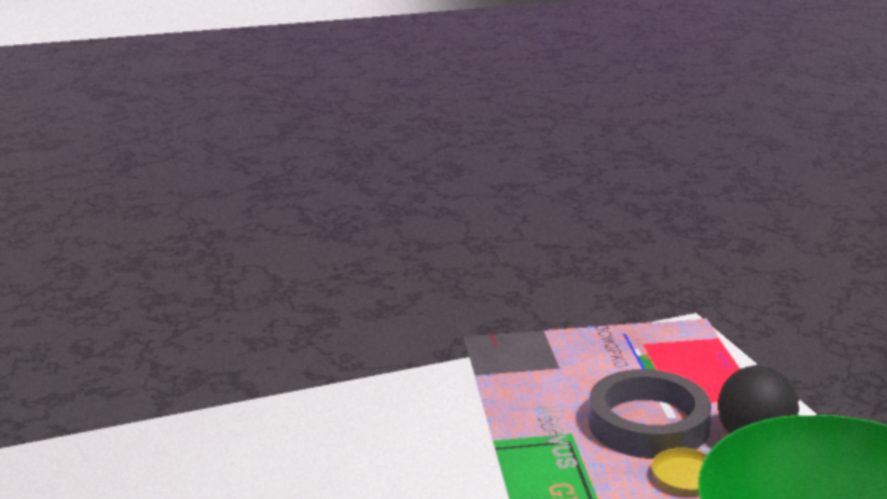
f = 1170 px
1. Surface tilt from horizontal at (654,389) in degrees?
90°
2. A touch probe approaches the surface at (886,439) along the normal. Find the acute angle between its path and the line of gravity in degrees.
74°
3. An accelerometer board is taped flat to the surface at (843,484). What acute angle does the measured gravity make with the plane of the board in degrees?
34°
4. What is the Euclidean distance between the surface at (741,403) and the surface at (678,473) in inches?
3.0 inches
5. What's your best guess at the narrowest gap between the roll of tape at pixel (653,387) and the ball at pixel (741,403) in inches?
0.2 inches
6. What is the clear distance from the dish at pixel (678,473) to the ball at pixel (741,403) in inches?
1.1 inches
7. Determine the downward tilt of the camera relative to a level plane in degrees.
24°
